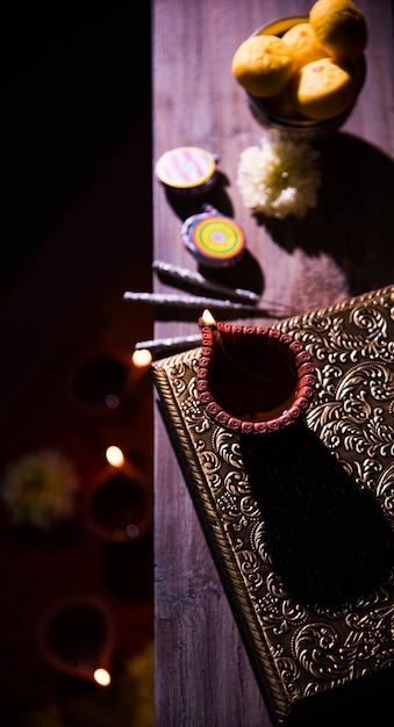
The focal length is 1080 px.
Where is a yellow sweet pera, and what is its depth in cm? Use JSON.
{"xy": [263, 65], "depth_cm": 71.2}
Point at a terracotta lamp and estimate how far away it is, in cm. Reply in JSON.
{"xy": [252, 376], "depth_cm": 67.3}
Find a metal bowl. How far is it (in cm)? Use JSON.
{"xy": [300, 122], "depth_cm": 73.8}
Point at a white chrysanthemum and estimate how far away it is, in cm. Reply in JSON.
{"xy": [279, 178], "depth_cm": 75.3}
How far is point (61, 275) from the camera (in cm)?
110.1
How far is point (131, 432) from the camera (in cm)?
101.6
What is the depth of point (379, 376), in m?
0.683
